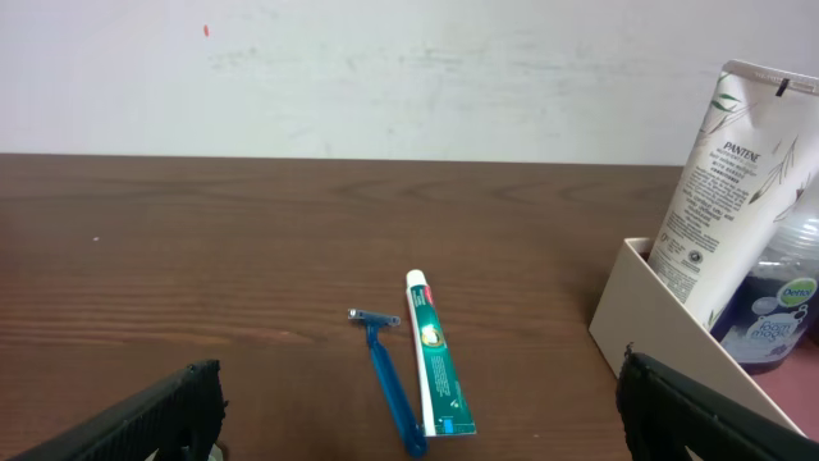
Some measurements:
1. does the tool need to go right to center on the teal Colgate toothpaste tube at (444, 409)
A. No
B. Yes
B
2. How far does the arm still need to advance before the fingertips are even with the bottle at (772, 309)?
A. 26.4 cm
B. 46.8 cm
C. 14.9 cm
C
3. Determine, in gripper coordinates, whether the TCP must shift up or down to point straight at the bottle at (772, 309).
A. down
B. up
A
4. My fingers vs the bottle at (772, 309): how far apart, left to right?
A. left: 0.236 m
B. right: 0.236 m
B
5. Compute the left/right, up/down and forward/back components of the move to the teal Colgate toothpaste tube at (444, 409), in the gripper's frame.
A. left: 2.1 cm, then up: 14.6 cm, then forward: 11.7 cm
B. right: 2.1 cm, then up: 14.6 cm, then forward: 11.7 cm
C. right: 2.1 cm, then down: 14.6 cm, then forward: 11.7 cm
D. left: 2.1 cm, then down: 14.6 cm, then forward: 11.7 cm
C
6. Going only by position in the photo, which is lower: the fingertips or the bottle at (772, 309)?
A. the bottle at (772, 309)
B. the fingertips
B
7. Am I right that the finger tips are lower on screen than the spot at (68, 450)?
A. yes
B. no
B
